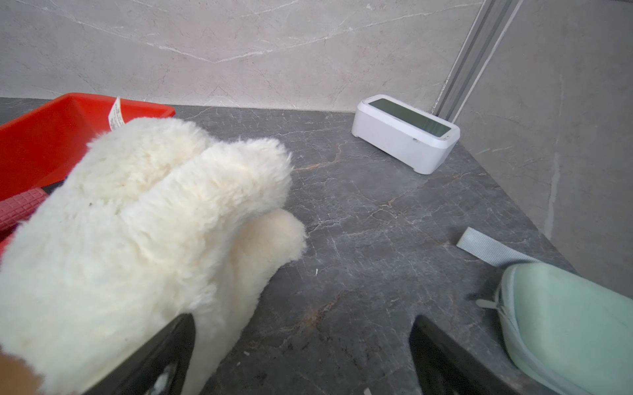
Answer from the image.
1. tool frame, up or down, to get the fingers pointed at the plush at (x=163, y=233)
up
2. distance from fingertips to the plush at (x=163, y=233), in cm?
about 6.8 cm
